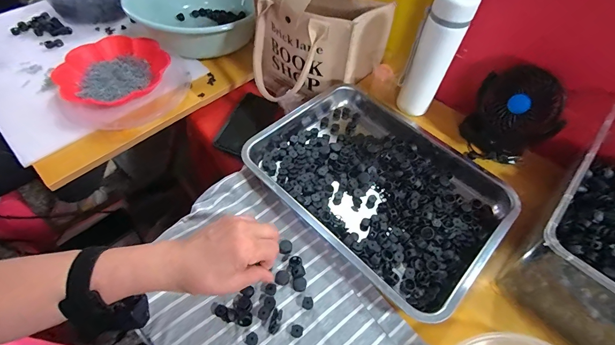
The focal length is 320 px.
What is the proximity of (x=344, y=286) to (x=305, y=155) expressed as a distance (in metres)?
0.208

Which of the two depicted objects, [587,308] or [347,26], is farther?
[347,26]

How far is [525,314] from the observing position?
0.398 meters

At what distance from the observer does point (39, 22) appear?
29.88 inches

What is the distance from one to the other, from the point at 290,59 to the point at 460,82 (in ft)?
1.032

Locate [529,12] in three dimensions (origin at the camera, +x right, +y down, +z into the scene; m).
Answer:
(0.330, -0.239, 0.480)

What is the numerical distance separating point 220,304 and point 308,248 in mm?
127

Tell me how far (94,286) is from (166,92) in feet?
1.454

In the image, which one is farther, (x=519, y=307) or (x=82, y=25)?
(x=82, y=25)

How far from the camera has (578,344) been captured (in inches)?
14.60

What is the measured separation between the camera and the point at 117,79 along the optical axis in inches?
25.03

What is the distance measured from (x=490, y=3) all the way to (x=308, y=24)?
280mm

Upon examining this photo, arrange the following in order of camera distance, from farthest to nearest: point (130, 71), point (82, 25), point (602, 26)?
point (82, 25), point (130, 71), point (602, 26)

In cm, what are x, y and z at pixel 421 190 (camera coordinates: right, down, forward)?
(16.6, 2.6, 46.8)

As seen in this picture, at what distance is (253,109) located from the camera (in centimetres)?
88.2

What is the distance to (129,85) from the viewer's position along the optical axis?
0.632 m

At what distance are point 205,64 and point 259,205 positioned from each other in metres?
0.410

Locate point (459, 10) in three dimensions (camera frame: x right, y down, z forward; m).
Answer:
(0.209, -0.223, 0.444)

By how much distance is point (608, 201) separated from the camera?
1.332ft

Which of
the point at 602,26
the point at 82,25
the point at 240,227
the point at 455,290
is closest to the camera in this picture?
the point at 240,227

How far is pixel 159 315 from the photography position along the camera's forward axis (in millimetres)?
379

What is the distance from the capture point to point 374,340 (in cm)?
37.0

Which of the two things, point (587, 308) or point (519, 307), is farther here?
point (519, 307)
